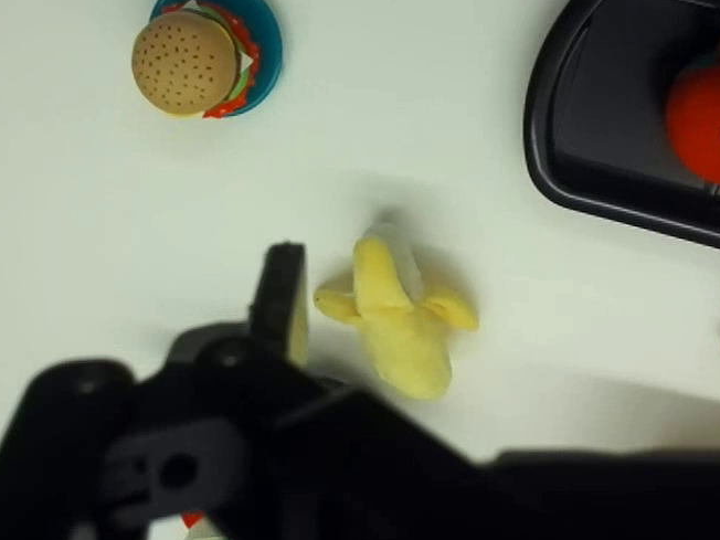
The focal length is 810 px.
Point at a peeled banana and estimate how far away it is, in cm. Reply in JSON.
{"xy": [405, 330], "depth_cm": 53.2}
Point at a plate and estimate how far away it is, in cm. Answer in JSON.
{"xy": [268, 44], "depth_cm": 55.4}
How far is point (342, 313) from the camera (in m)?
0.569
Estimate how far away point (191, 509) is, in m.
0.117
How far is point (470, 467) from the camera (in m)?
0.086
